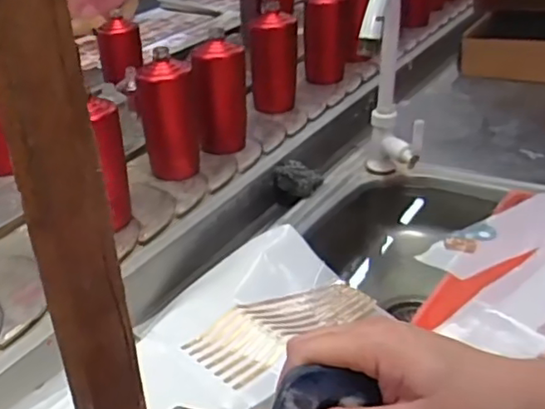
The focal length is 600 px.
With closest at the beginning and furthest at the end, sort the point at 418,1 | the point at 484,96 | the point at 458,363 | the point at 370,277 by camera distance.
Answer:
the point at 458,363 < the point at 370,277 < the point at 484,96 < the point at 418,1

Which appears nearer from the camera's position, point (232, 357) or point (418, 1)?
point (232, 357)

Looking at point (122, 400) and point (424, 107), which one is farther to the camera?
point (424, 107)

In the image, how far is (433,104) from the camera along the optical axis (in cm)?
120.2

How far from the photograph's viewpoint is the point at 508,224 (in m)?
0.804

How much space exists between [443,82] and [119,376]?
1106 mm

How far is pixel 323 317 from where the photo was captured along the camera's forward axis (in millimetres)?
685

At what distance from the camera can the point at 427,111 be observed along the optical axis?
1.169 metres

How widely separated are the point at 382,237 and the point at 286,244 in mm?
181

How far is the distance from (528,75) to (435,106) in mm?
227

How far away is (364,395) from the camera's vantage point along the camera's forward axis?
0.348 metres

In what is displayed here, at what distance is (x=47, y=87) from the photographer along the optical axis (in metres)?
0.254

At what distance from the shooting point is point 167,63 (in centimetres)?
82.3

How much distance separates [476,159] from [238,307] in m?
0.513

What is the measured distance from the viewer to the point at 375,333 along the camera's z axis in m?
0.345

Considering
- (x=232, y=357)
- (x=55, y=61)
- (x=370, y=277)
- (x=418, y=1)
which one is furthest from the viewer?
(x=418, y=1)

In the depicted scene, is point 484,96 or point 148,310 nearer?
point 148,310

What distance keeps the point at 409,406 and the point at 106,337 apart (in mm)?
159

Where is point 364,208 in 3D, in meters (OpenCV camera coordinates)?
(0.130, 0.004, 0.954)

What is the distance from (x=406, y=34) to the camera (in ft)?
4.918

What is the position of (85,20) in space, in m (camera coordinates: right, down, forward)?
(-0.511, -0.510, 1.574)

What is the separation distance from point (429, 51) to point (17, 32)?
1.314 m

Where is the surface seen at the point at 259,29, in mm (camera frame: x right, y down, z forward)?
(-25, -308, 1063)
